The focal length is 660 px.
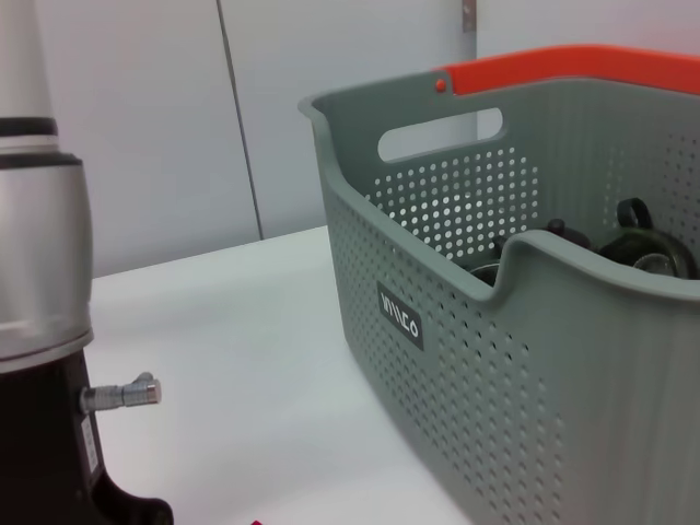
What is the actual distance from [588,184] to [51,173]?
43.6cm

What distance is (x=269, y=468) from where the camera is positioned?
0.410 metres

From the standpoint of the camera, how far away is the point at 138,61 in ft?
2.084

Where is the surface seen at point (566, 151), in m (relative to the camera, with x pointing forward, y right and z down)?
(0.549, 0.172, -0.095)

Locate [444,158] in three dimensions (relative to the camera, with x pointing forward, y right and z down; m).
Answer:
(0.535, 0.071, -0.087)

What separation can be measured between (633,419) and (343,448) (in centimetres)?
23.4

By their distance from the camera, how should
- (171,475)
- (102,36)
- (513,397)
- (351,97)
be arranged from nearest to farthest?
(513,397), (171,475), (351,97), (102,36)

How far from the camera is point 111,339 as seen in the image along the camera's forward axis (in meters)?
0.572

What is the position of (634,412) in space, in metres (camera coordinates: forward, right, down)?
(0.214, 0.089, 0.047)

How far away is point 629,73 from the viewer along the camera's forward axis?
48.7cm

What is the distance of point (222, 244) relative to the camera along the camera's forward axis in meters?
0.738

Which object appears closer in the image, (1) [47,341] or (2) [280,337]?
(1) [47,341]

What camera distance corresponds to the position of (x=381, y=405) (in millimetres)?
451

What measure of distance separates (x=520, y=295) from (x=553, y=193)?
1.156 ft

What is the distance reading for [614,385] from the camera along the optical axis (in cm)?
21.6

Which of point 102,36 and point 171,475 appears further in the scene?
point 102,36

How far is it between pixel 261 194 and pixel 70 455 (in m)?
0.511

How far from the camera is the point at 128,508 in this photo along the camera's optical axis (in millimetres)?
265

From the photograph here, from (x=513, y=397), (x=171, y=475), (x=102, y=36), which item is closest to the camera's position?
(x=513, y=397)

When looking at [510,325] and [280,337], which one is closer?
[510,325]

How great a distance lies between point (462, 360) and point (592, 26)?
406 millimetres

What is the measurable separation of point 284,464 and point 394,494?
7.3 cm

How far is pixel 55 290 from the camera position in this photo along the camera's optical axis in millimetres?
238
